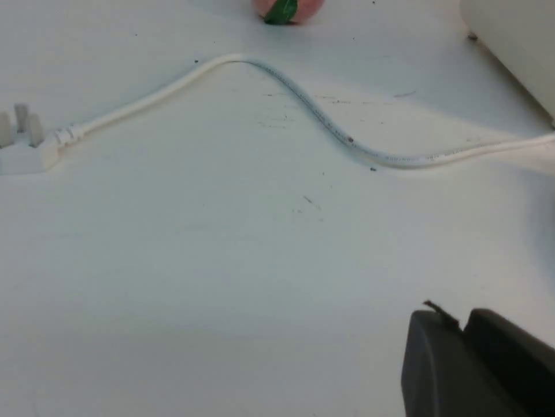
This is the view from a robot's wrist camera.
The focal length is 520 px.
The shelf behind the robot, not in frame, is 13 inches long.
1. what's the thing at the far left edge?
a white power plug
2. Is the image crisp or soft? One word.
Soft
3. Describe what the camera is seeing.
A white cord with a plug runs across a scuffed white surface, with a pinkish-red object with a green part at the top edge, part of a pale object in the top right corner and dark gripper fingers at the lower right.
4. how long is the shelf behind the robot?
13 inches
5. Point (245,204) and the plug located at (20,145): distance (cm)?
13.1 cm
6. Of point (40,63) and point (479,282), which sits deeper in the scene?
point (40,63)
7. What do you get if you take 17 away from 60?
Taking 17 away from 60 leaves 43.
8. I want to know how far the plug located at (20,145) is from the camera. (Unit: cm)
28.9 cm
